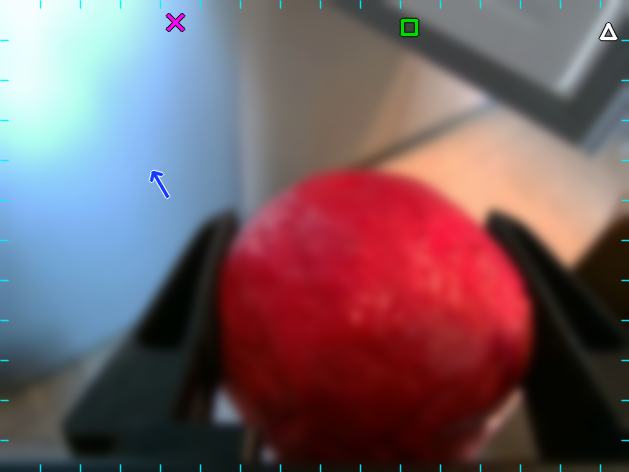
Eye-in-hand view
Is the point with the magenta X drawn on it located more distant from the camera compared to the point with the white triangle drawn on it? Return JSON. {"result": true}
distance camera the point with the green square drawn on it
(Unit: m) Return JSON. {"result_m": 0.402}
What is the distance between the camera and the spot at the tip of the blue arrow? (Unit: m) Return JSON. {"result_m": 0.765}
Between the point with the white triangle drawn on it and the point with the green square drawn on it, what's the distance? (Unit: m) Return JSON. {"result_m": 0.176}
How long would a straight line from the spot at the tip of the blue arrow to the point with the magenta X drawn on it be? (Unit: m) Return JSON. {"result_m": 0.259}
